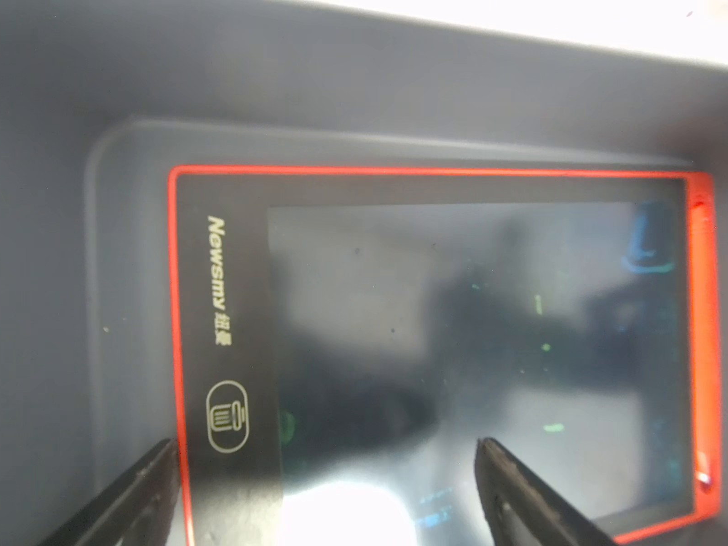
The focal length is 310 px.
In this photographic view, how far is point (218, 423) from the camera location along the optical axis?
0.355 ft

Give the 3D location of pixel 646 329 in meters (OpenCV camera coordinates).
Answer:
(0.130, 0.025, 0.158)

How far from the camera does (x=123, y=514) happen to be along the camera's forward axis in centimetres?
6.1

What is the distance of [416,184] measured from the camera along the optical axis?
128 mm

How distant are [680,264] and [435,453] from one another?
13.7 cm

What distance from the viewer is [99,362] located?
0.290 feet

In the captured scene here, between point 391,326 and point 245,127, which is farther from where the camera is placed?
point 391,326

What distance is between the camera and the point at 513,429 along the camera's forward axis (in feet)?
0.474

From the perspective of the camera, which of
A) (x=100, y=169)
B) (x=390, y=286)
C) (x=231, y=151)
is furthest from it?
(x=390, y=286)

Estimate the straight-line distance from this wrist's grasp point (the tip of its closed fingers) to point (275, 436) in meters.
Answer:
0.034

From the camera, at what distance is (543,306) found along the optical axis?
0.149 metres

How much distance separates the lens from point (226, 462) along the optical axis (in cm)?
10.8

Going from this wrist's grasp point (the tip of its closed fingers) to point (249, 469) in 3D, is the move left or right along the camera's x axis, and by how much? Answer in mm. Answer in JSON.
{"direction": "left", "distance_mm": 33}

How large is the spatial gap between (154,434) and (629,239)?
0.685ft

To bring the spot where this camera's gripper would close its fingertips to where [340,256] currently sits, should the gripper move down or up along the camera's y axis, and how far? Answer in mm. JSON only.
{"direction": "up", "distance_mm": 58}

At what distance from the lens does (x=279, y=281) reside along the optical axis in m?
0.116

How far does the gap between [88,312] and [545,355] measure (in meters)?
0.182

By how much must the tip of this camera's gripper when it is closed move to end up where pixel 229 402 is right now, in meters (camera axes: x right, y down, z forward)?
(-0.040, -0.006, 0.016)

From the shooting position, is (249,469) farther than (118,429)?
Yes

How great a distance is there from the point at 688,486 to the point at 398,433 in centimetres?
15.0

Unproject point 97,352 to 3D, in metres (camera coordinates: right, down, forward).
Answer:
(-0.085, 0.024, 0.088)

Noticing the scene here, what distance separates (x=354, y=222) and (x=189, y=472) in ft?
0.349

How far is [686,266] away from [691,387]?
54 mm

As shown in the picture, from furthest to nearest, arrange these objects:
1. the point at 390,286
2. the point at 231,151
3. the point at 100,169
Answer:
the point at 390,286
the point at 231,151
the point at 100,169

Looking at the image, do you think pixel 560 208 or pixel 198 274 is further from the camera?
pixel 560 208

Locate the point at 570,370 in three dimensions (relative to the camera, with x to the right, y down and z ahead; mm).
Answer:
(93, 42, 149)

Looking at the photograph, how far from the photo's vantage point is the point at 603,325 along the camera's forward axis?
15.3 centimetres
